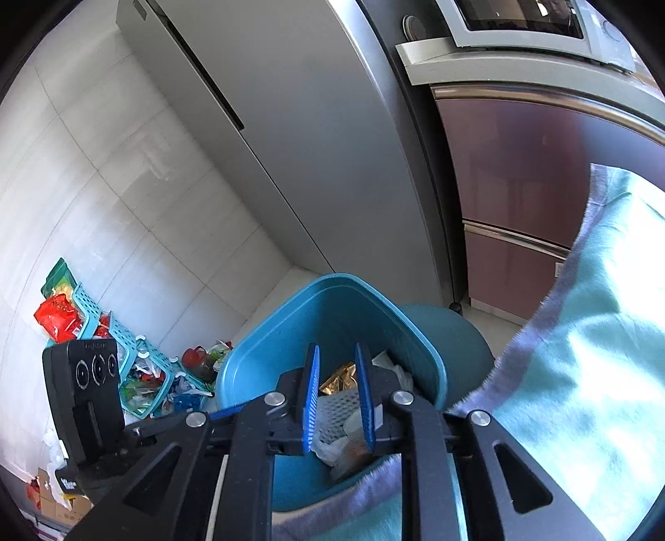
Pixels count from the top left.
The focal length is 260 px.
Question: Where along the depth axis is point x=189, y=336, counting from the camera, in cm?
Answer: From where the picture was taken, point x=189, y=336 is about 116.4 centimeters away.

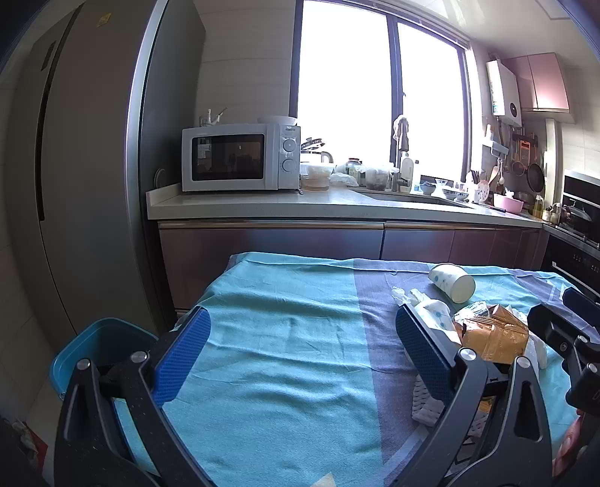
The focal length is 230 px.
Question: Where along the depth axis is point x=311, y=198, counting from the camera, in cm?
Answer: From where the picture was taken, point x=311, y=198 is about 76.7 centimeters away.

